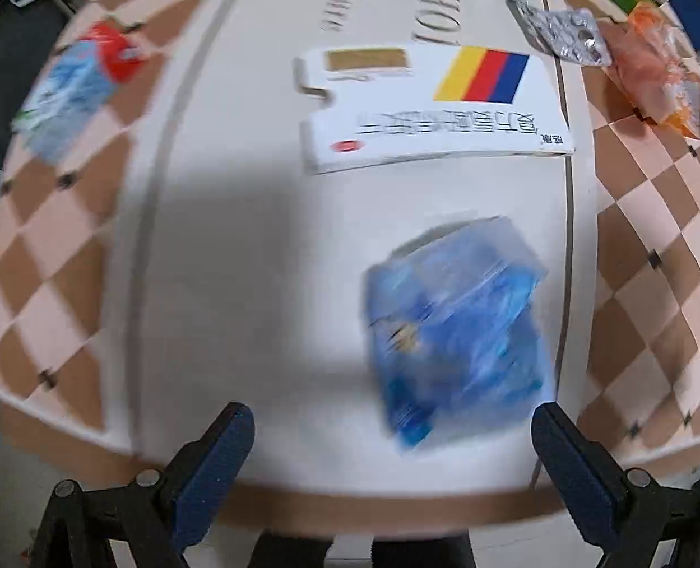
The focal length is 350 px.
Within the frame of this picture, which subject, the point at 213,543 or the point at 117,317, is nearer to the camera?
the point at 117,317

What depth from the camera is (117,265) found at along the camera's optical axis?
0.499 ft

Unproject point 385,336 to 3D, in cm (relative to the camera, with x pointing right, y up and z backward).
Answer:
(1.6, -2.3, -15.1)

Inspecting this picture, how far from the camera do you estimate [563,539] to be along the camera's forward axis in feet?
2.838

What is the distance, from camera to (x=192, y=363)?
15.2 cm

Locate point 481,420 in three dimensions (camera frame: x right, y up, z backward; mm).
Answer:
(63, -66, -148)

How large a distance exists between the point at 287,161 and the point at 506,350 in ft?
0.445

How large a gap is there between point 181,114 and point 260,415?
0.164m

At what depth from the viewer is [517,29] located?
16.9 cm

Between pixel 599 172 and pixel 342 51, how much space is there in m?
0.173

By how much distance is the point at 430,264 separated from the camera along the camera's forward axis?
150mm

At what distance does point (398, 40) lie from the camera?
0.537ft

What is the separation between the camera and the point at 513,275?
0.453ft

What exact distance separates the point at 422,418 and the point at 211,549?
113.3cm

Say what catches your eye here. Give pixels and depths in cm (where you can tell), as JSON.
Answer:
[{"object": "blurred blue wrapper", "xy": [456, 329], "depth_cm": 14.1}, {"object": "red-and-blue packet", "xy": [80, 88]}, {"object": "orange wrapper", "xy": [658, 71]}, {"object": "checkered table", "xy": [663, 239], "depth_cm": 16.7}]

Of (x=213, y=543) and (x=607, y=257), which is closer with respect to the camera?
(x=607, y=257)

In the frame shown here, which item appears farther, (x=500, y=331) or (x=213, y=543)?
(x=213, y=543)

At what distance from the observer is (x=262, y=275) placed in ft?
0.511
